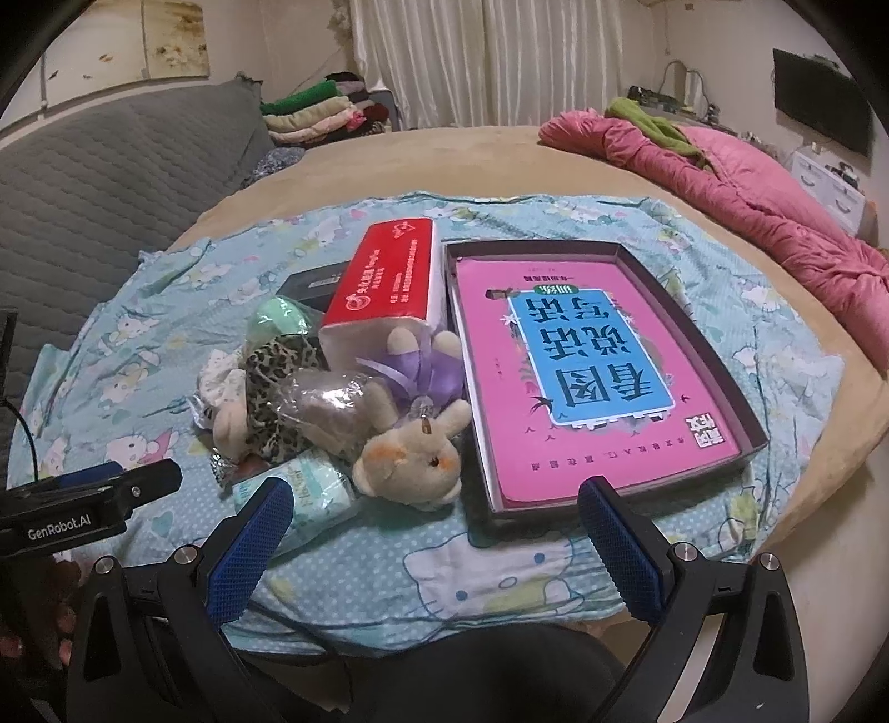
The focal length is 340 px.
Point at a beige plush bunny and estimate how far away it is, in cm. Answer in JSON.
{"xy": [411, 462], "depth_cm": 17.3}
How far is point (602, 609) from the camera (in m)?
0.16
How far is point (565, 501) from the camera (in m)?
0.17
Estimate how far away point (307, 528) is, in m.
0.18
